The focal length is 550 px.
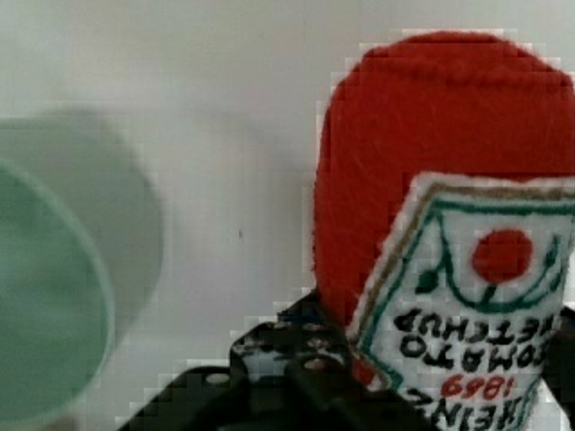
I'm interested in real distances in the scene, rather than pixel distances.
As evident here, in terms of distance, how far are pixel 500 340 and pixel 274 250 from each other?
0.393 feet

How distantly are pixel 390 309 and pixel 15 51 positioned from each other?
0.190 meters

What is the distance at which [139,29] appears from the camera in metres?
0.226

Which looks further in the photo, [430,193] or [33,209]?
[33,209]

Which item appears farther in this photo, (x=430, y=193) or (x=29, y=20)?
(x=29, y=20)

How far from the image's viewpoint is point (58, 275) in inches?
9.42

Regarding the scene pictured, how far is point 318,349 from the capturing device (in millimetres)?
121

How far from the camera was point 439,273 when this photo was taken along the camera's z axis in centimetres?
12.4

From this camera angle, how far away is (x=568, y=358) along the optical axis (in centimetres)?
12.9

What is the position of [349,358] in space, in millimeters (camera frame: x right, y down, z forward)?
(13, 31, 119)

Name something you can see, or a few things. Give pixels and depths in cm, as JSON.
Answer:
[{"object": "ketchup bottle", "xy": [453, 223], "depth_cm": 12.1}]

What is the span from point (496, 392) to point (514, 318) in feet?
0.064

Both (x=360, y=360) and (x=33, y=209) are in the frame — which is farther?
(x=33, y=209)

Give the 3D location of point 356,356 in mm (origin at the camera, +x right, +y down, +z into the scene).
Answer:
(16, 33, 129)

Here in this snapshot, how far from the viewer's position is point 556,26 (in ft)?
0.686

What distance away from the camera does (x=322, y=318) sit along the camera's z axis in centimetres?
13.9

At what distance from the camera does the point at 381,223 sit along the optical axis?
5.01 inches

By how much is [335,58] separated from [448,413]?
14.1 centimetres
